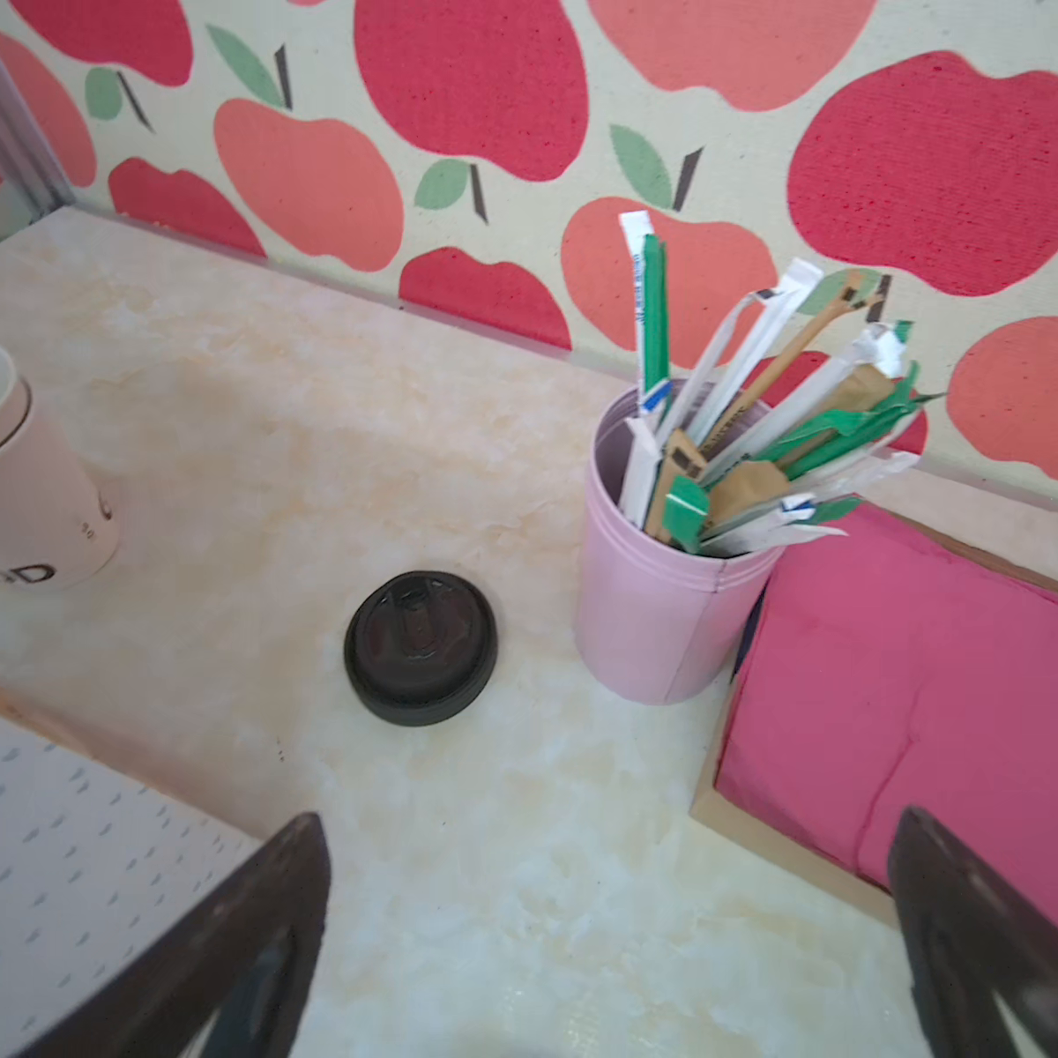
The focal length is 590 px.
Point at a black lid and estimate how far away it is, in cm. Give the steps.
Pixel: (419, 637)
Opposite edges: (380, 588), (464, 707)
Size in the image = sqrt((464 - 380)^2 + (707 - 588)^2) = 146 px
Actual size ≈ 8.5 cm
Distance from the camera = focal length * actual size / size in the image = 590 * 8.5 / 146 = 34.3 cm
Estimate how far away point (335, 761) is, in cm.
33.4
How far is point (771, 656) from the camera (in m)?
0.351
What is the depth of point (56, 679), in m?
0.344
